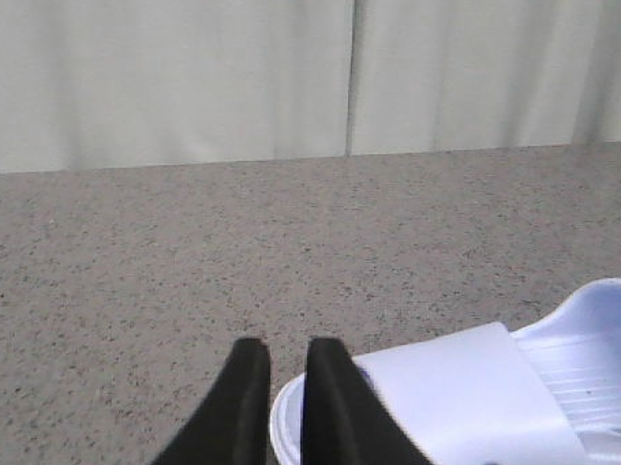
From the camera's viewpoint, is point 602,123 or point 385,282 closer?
point 385,282

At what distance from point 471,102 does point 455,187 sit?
11.7cm

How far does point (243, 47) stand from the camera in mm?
566

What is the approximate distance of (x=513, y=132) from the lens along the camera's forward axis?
709mm

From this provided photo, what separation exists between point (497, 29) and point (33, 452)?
0.538 m

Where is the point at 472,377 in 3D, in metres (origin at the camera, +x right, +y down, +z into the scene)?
(0.074, 0.065, 0.314)

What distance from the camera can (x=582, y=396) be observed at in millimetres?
333

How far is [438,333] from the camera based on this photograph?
431 mm

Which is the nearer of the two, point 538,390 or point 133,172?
point 538,390

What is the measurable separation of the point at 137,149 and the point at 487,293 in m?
0.322

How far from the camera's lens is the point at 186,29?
0.546m

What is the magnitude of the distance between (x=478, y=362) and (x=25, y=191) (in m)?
0.382

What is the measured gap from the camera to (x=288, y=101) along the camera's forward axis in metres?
0.609

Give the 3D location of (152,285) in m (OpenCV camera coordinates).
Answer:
(-0.104, 0.035, 0.443)

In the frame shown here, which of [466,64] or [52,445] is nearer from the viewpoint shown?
[52,445]

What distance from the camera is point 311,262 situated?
0.486 m

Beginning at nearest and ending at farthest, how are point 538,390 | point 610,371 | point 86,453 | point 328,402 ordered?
point 328,402
point 538,390
point 86,453
point 610,371

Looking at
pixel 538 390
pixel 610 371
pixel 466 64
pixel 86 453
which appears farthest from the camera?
pixel 466 64

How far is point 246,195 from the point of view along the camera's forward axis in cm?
56.0

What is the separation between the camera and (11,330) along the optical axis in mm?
393

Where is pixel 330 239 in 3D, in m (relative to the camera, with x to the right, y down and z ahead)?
(0.016, 0.005, 0.515)

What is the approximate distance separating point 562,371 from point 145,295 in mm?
250

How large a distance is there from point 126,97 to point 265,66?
0.403ft
